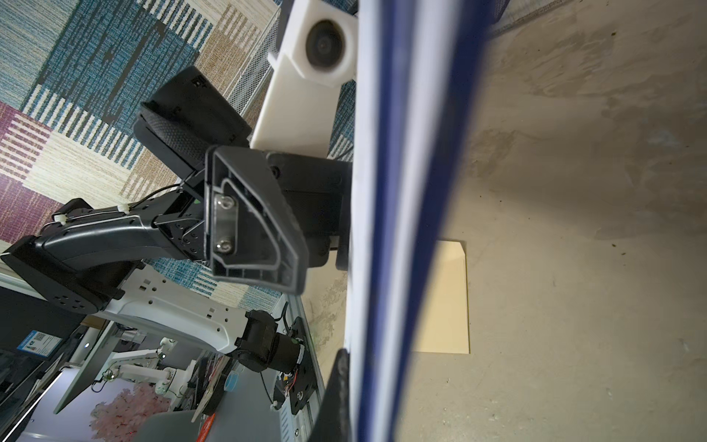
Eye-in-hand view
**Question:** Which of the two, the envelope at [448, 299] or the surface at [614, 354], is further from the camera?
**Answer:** The envelope at [448, 299]

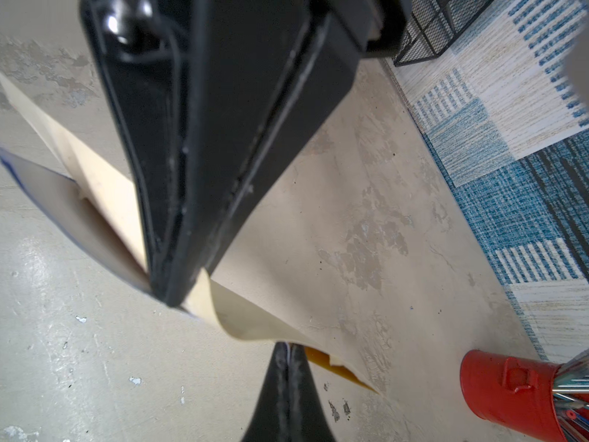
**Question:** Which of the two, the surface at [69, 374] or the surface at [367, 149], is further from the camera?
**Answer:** The surface at [367, 149]

